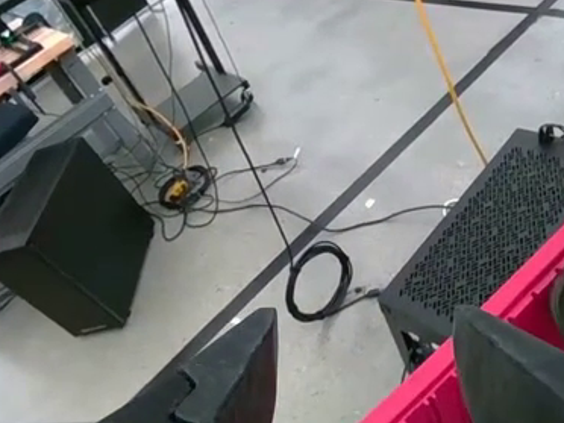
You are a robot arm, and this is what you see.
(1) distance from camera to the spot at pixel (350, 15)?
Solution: Around 338 centimeters.
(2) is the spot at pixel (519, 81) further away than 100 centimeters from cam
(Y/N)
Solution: Y.
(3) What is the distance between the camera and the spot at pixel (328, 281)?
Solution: Around 189 centimeters.
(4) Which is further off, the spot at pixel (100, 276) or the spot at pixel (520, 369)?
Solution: The spot at pixel (100, 276).
